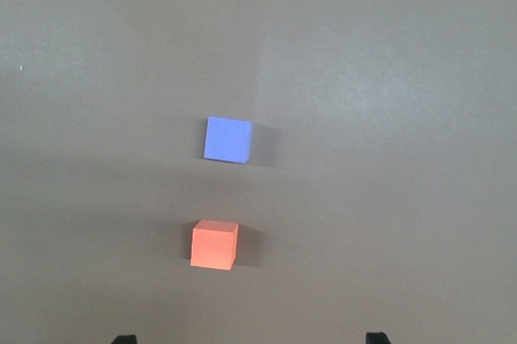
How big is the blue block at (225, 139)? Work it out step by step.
Physical size: about 6.3 cm
Endpoints: (206, 137), (250, 142)
Apparent size = sqrt((250 - 206)^2 + (142 - 137)^2) = 44 px
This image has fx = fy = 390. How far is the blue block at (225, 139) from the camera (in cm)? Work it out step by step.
Distance = focal length * physical size / apparent size = 390 * 6.3 / 44 = 55.8 cm
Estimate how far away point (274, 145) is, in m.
0.614
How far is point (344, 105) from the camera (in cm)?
59.8
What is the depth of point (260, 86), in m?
0.597
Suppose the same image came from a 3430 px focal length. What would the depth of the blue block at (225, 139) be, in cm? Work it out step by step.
Distance = focal length * physical size / apparent size = 3430 * 6.3 / 44 = 491.1 cm
